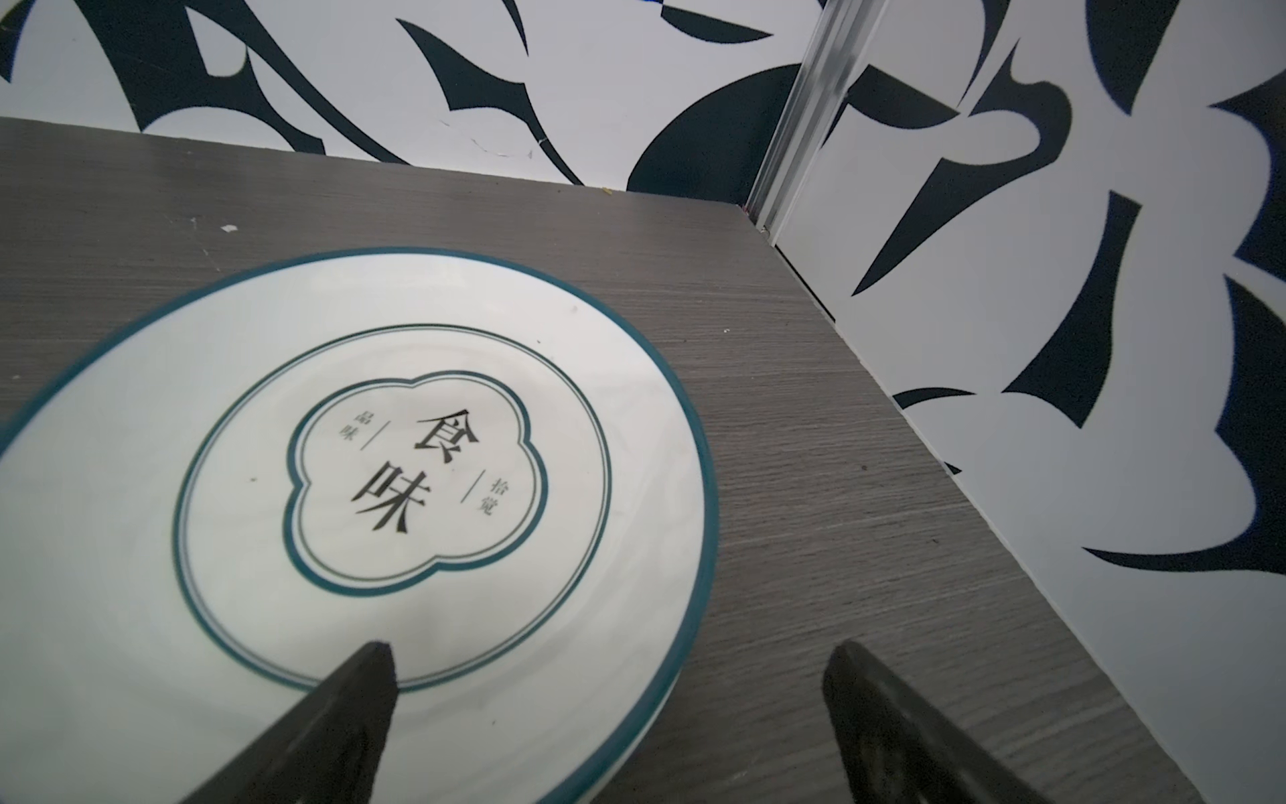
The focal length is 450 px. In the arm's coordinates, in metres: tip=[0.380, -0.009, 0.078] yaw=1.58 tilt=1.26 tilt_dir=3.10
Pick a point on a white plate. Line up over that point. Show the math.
White plate: pixel (390, 445)
Going straight down, the gripper lands at: (608, 691)
Error right in the image ≈ -0.078 m
Error up in the image ≈ 0.073 m
Image right, in the arm's axes = (cos(yaw), sin(yaw)) = (cos(1.58), sin(1.58)) = (-0.009, 1.000)
Image up, in the arm's axes = (-sin(yaw), cos(yaw)) = (-1.000, -0.009)
Move = error right × image right + error up × image up = -0.078 × (-0.009, 1.000) + 0.073 × (-1.000, -0.009) = (-0.072, -0.079) m
Goal = tip + move = (0.380, -0.009) + (-0.072, -0.079) = (0.308, -0.088) m
Length of the move = √((-0.072)² + (-0.079)²) = 0.107 m
Already lined up (within 0.02 m)? 0.107 ≥ 0.02, so no
